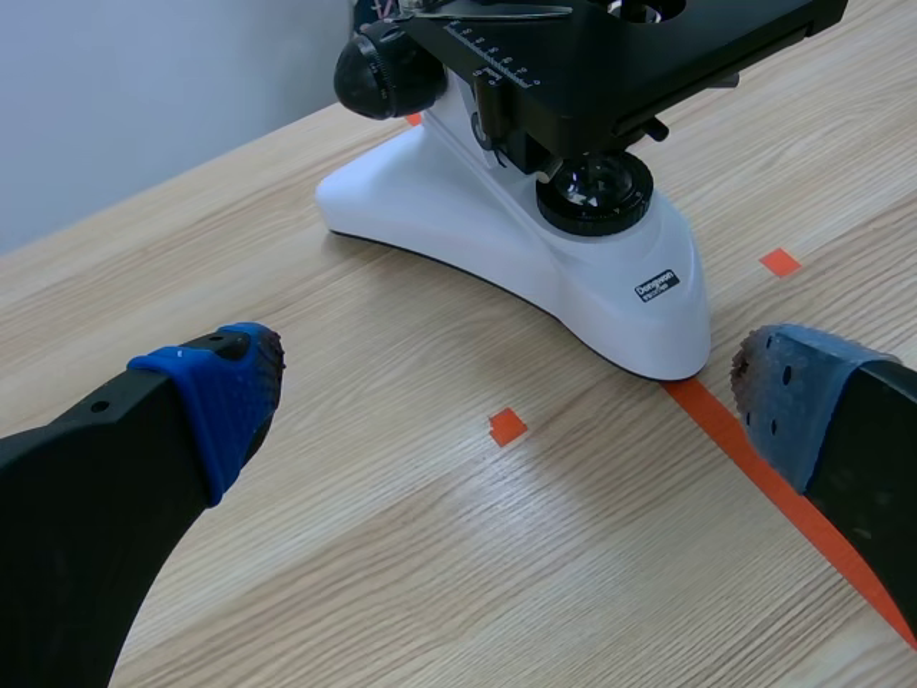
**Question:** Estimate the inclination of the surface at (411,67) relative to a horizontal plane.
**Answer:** 63 degrees

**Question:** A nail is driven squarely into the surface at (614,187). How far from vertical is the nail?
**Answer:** 24 degrees

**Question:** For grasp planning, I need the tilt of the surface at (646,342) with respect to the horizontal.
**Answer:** 66 degrees

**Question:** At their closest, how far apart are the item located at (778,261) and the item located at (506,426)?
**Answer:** 19.6 cm

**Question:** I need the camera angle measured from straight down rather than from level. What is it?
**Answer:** 36 degrees

